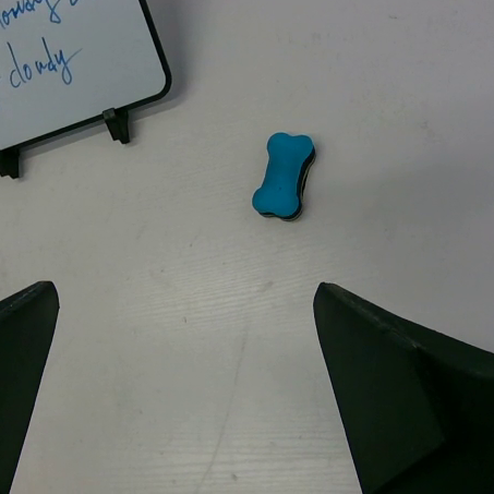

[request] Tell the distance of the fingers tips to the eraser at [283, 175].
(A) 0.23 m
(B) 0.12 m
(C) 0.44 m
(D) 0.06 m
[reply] A
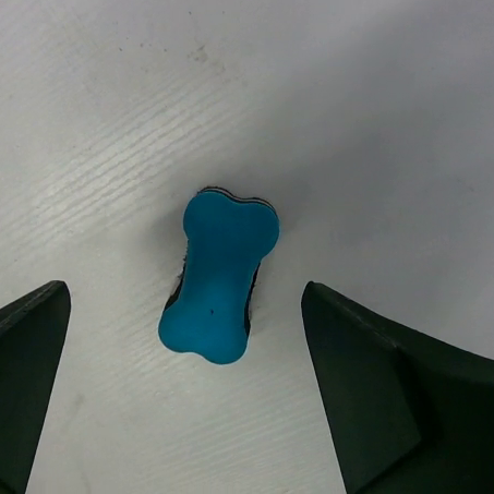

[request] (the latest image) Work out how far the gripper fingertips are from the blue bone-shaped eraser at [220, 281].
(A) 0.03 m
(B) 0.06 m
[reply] A
